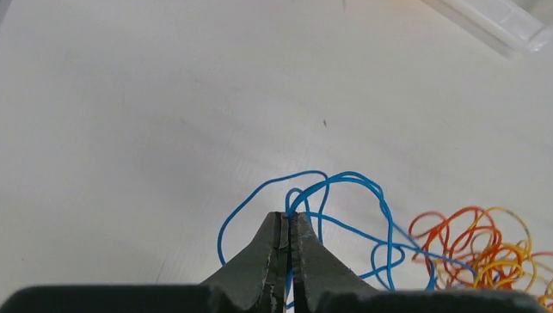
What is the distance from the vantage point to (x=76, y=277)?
1.148 ft

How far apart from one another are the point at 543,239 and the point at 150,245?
40.4 cm

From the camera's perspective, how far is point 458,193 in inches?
14.52

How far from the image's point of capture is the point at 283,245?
106mm

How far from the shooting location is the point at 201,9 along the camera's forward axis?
0.35 meters

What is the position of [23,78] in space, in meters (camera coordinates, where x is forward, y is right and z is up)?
(0.343, -0.226, 0.069)

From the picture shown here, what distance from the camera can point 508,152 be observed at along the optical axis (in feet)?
1.23

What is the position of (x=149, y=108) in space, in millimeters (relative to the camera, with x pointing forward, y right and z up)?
(348, -116, 43)

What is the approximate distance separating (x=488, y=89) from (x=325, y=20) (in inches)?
7.17

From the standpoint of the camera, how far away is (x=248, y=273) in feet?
0.27

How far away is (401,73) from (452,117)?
7.0 cm

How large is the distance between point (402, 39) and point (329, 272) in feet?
1.11

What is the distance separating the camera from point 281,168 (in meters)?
0.35

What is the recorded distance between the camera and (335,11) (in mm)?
364

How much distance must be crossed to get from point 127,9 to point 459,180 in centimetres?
36.0

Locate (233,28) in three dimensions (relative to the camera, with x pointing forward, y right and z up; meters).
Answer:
(0.355, -0.040, 0.119)

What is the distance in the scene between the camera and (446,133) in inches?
14.53

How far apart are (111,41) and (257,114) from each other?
0.484 feet
